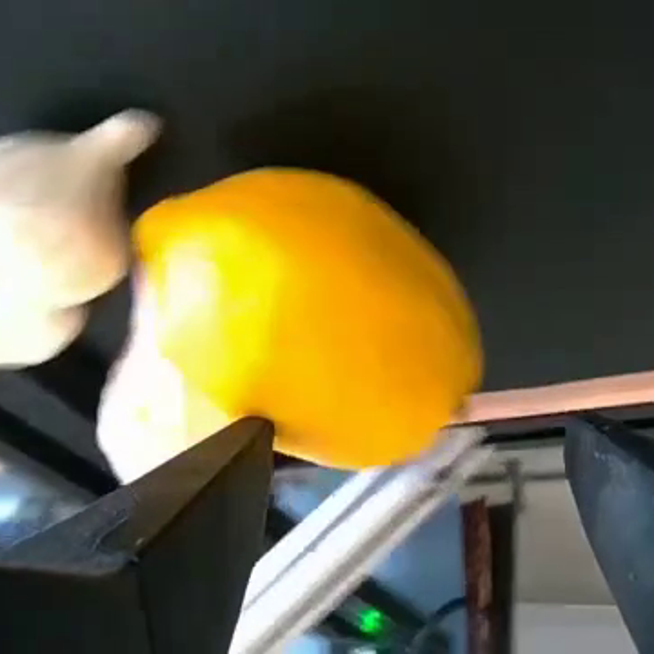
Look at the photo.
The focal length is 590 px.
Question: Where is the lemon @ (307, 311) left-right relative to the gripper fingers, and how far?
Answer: left: 2.0 centimeters

